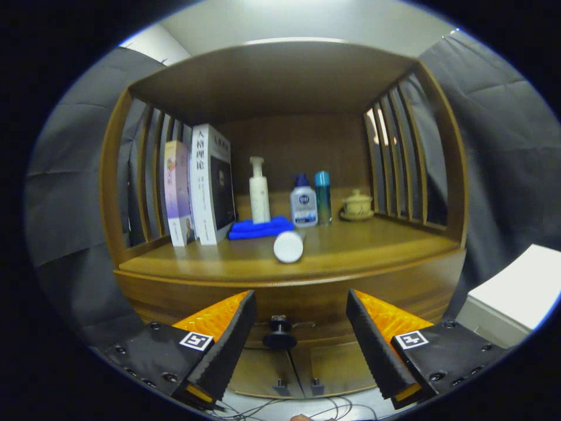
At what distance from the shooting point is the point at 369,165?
50.7cm

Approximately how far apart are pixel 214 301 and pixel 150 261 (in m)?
0.152

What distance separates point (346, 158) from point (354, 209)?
7.36 inches

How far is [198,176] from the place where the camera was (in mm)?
333

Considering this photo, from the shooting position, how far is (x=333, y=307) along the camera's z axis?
0.192 metres

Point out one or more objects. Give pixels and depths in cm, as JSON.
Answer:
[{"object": "worktop", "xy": [358, 248], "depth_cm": 25.9}]

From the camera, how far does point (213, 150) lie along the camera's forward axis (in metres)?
0.360

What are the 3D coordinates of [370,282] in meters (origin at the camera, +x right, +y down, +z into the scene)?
(0.099, 0.093, 0.184)

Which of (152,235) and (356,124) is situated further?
(356,124)

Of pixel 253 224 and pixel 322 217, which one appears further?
pixel 322 217

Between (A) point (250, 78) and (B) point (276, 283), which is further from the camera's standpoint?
(A) point (250, 78)

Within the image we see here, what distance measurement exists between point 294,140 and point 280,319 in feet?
1.664

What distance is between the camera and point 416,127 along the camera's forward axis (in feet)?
0.874

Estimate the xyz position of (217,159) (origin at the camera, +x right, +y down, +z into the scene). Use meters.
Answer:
(-0.138, -0.126, 0.386)

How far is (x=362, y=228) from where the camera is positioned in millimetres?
373

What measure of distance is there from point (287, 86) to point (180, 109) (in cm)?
26.8

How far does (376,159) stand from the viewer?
47.3cm

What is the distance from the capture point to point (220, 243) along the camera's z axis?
34.8cm
